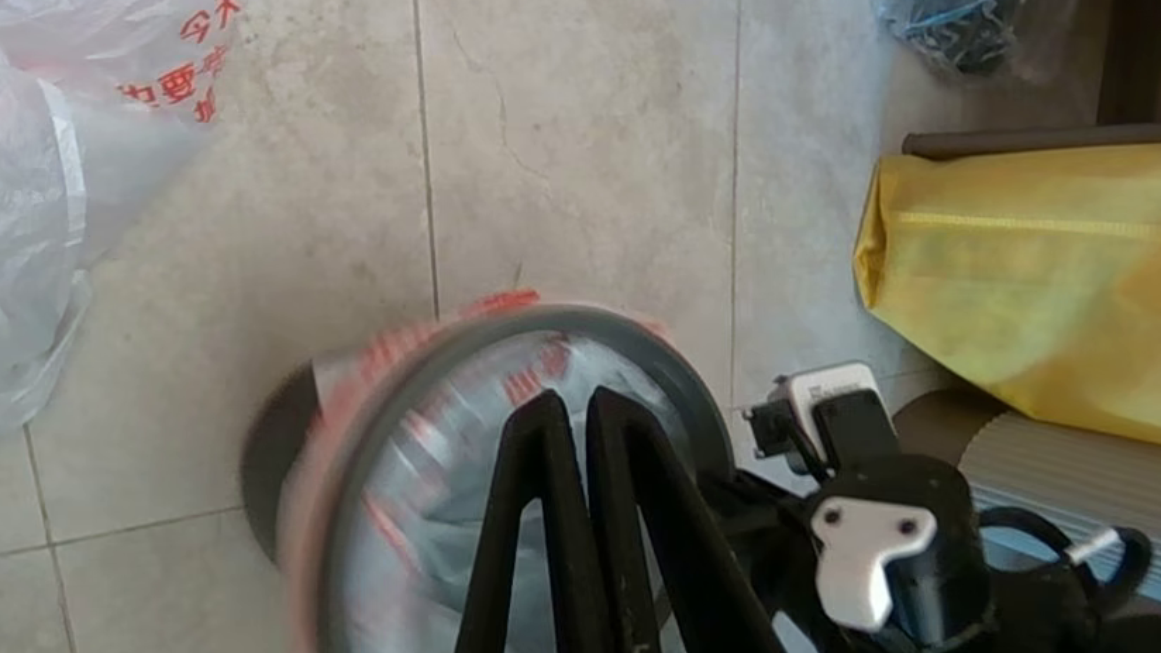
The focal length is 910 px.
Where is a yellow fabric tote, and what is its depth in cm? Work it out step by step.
Position in the image: (1119, 278)
Edges: (1102, 430), (1126, 148)
Size in the image = sqrt((1126 - 1102)**2 + (430 - 148)**2) = 283 px
Real size ~ 23.7 cm
Depth = focal length * real size / size in the image = 910 * 23.7 / 283 = 76.2 cm
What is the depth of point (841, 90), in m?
0.852
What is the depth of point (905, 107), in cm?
88.7
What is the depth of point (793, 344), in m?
0.894
